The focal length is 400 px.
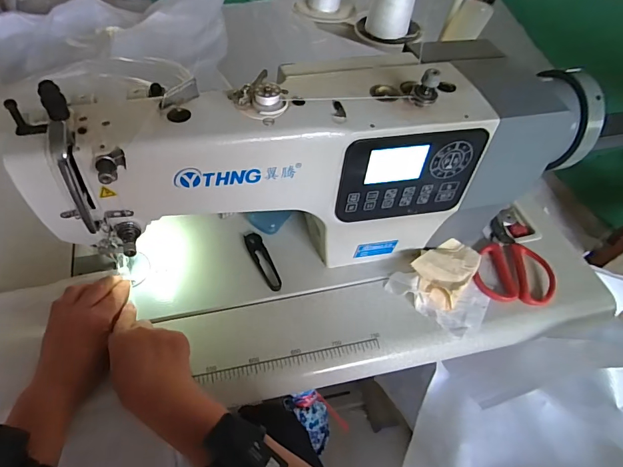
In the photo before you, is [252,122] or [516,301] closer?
[252,122]

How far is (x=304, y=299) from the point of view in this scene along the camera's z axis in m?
0.52

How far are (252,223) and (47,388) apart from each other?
0.32 meters

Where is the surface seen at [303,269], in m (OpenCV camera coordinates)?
(-0.014, 0.052, 0.558)

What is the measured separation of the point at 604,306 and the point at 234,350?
0.51m

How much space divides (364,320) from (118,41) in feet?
5.07

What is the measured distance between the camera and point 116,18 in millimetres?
1894

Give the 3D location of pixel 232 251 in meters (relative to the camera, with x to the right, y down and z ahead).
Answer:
(-0.112, 0.026, 0.546)

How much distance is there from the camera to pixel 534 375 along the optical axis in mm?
571

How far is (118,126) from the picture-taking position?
344 mm

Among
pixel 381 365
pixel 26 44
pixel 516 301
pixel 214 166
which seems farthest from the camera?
pixel 26 44

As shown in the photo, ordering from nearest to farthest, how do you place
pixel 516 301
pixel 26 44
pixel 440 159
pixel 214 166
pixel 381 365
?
pixel 214 166 < pixel 440 159 < pixel 381 365 < pixel 516 301 < pixel 26 44

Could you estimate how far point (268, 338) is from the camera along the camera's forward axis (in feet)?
1.56

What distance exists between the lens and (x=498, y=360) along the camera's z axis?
58.5cm

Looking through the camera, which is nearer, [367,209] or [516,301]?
[367,209]

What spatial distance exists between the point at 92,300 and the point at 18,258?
0.683 feet

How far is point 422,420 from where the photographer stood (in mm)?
641

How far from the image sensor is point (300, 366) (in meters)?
0.47

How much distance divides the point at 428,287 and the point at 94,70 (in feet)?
4.34

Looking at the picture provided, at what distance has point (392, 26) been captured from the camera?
752mm

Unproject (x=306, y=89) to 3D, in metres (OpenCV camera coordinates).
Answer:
(-0.008, -0.143, 0.415)

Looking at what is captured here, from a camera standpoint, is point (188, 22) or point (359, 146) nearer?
point (359, 146)
